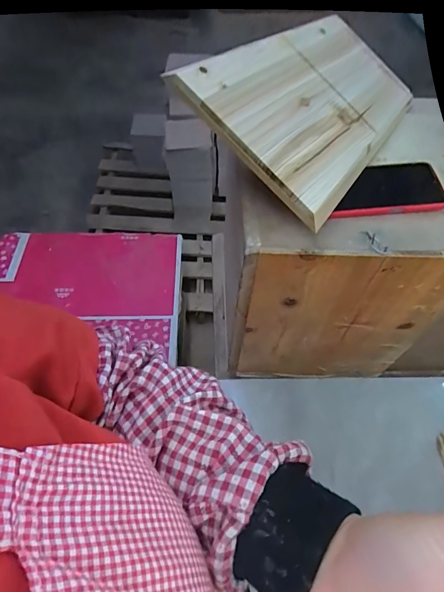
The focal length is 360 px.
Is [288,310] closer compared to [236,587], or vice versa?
[236,587]

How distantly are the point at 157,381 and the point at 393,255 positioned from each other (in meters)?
0.301

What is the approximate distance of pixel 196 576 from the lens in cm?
17.7

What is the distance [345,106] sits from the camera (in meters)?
0.479

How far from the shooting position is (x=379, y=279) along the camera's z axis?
444 millimetres

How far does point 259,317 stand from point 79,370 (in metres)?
0.338

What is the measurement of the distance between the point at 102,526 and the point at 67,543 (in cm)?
1.7

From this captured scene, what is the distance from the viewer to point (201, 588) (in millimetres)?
177

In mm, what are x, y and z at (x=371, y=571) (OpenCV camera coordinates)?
(68, 126, 166)

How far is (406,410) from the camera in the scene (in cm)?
66.5

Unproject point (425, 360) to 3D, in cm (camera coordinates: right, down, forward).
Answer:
(38.6, 12.3, 68.8)

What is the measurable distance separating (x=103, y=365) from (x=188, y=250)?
4.850 feet

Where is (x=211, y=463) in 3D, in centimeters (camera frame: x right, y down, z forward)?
(-0.6, 10.3, 22.4)

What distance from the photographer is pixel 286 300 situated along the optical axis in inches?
19.14

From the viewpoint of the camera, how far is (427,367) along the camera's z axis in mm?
716

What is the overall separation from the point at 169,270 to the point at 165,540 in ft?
3.620

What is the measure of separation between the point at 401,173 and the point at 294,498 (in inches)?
17.89

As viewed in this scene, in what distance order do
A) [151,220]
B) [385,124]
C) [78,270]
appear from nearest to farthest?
[385,124], [78,270], [151,220]

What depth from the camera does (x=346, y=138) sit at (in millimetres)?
450

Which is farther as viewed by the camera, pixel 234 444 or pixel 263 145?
pixel 263 145

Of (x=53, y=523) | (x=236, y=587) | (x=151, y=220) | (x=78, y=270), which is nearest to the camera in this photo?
(x=53, y=523)

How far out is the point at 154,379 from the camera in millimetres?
263
